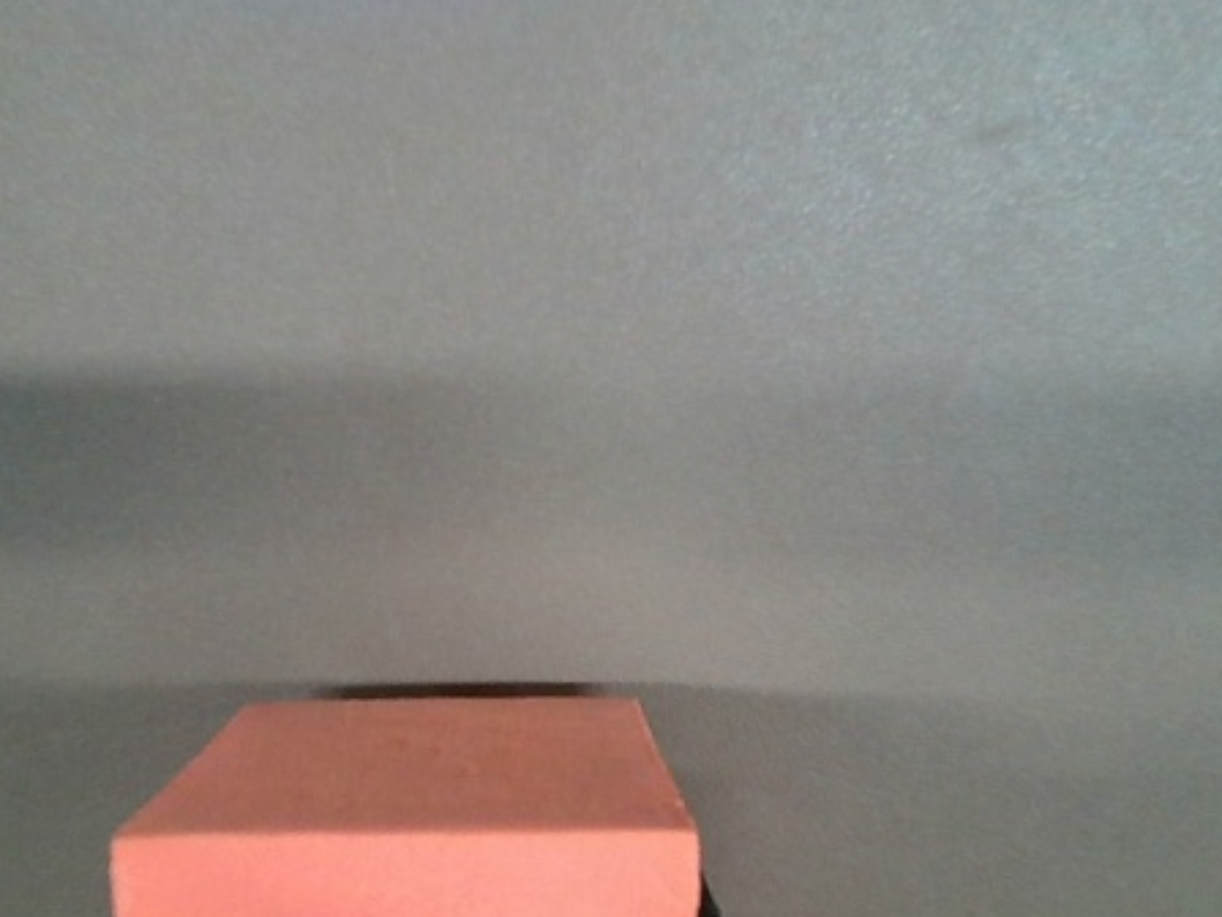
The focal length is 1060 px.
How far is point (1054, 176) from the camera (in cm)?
16.2
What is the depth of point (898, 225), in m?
0.164
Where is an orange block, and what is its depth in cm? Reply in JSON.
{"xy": [399, 907], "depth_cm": 10.7}
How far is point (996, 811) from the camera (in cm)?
17.9
